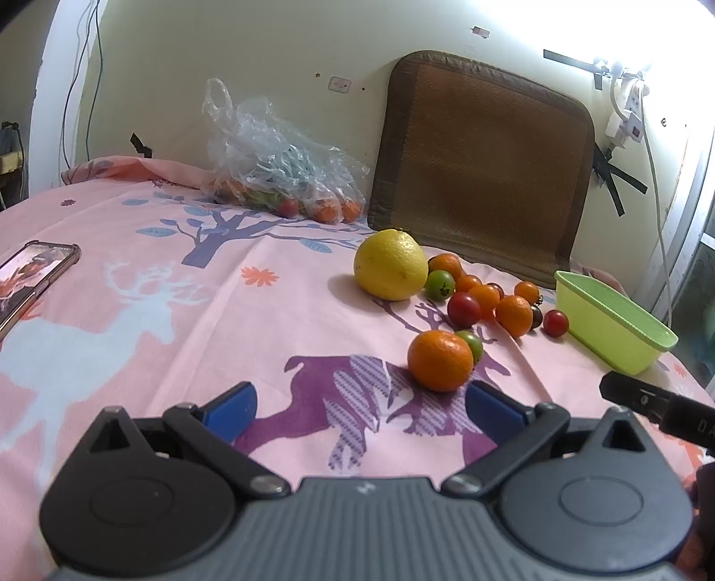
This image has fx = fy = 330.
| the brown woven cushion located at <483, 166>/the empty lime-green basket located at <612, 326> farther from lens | The brown woven cushion. |
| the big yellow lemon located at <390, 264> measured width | 6.1 cm. |
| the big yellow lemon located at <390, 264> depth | 25.8 cm. |
